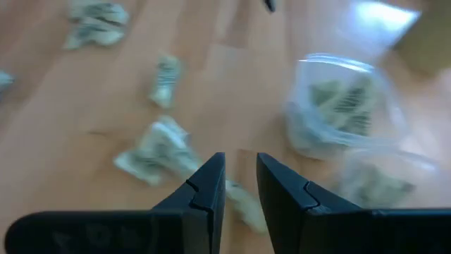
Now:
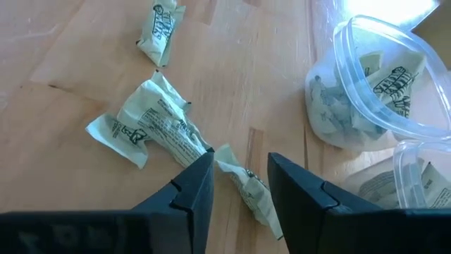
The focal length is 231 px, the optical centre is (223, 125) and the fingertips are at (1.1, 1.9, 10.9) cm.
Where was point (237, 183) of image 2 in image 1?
[227, 193]
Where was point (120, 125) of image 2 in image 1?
[138, 157]
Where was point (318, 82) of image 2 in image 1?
[294, 106]
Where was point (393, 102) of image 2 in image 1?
[351, 118]
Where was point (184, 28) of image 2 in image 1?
[184, 77]
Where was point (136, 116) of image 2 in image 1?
[149, 149]
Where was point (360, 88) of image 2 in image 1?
[322, 110]
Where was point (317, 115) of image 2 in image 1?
[295, 133]
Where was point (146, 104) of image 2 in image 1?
[156, 140]
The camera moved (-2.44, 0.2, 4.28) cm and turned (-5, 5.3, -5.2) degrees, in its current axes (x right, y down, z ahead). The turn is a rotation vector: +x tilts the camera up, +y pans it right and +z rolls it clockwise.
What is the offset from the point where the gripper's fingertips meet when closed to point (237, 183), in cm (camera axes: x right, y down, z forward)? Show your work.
Same point in image 1: (227, 193)
Lens distortion: small
Corrected for the turn = (227, 193) rotated by (5, -5.3, 5.2) degrees = (201, 171)
Parallax in x = 201 - 237 = -36 px
Pixels from centre = 201 - 223 = -22 px
Depth = (focal length * move right - pixels from centre * move ahead) / parallax = (231 * (-2.44) - (-22) * 4.28) / (-36) = (-563.64 - (-94.16)) / (-36) = -469.48 / (-36) = 13.0 cm
Right of the camera = (x - centre x) * depth / focal length = (237 - 223) * 13.0 / 231 = 0.8 cm
Down from the camera = (y - centre y) * depth / focal length = (183 - 125) * 13.0 / 231 = 3.3 cm
Offset = (right, down, depth) - fingertips = (0.8, 3.3, 13.0) - (1.1, 1.9, 10.9) = (-0.3, 1.4, 2.1) cm
Between the fingers? no
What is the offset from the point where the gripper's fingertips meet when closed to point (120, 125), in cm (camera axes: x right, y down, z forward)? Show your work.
Same point in image 1: (138, 157)
Lens distortion: small
Corrected for the turn = (138, 157) rotated by (5, -5.3, 5.2) degrees = (112, 128)
Parallax in x = 112 - 120 = -8 px, too small to triangulate
Estimated depth ≈ 11.7 cm
Right of the camera = (x - centre x) * depth / focal length = (120 - 223) * 11.7 / 231 = -5.2 cm
Down from the camera = (y - centre y) * depth / focal length = (125 - 125) * 11.7 / 231 = 0.0 cm
Offset = (right, down, depth) - fingertips = (-5.2, 0.0, 11.7) - (1.1, 1.9, 10.9) = (-6.3, -1.9, 0.8) cm
Between the fingers? no
